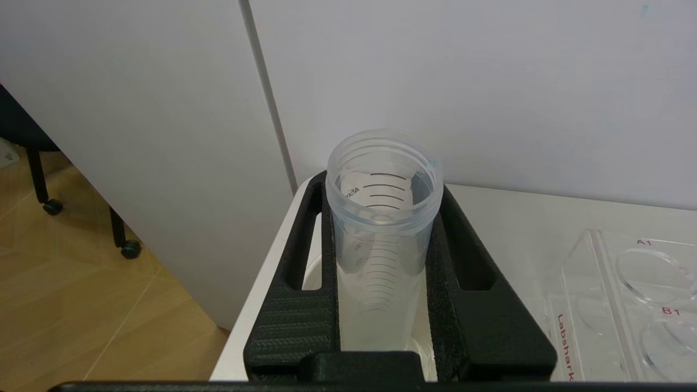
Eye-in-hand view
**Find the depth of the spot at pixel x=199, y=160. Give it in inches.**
The camera is 16.1 inches from the spot at pixel x=199, y=160.

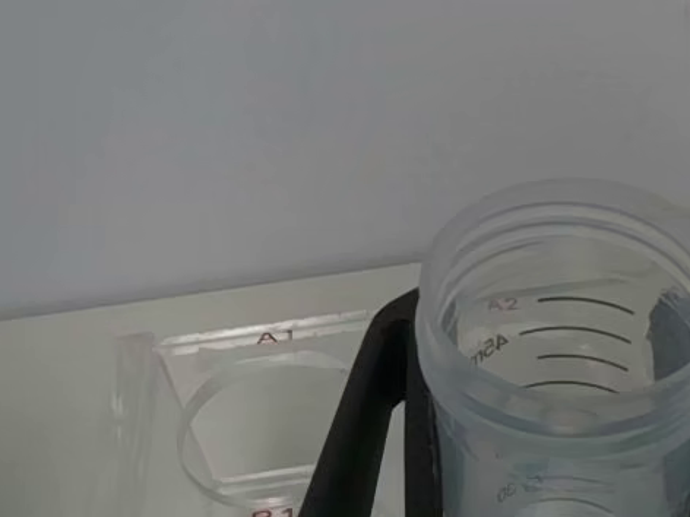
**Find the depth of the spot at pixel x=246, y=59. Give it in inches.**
The camera is 9.5 inches from the spot at pixel x=246, y=59.

